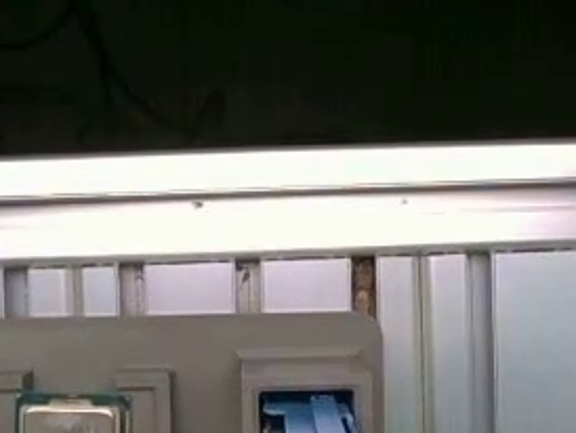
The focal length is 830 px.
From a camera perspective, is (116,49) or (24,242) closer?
(24,242)

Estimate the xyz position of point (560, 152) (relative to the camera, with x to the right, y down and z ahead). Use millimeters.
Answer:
(95, -22, 291)

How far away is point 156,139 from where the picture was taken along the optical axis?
112.2 centimetres

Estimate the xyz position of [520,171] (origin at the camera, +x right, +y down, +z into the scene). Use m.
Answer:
(0.081, -0.015, 0.291)

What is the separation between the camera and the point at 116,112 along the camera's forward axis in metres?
1.122

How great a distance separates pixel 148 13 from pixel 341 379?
37.55 inches

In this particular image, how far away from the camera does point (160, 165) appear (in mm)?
287

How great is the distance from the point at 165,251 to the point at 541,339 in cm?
13.5

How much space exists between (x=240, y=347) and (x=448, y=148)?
0.326 feet

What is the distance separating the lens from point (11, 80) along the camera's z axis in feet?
3.676

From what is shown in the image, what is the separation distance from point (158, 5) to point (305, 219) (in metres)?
0.905

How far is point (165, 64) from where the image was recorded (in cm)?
112.6

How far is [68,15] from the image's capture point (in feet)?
3.693

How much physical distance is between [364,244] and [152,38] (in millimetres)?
898

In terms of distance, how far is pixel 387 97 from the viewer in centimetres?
113.7

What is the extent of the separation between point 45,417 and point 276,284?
8.8 cm

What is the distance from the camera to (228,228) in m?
0.288

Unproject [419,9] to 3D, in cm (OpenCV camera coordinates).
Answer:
(17.8, -27.9, 114.2)

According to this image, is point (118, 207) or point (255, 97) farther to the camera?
point (255, 97)

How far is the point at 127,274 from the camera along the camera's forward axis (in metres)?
0.287
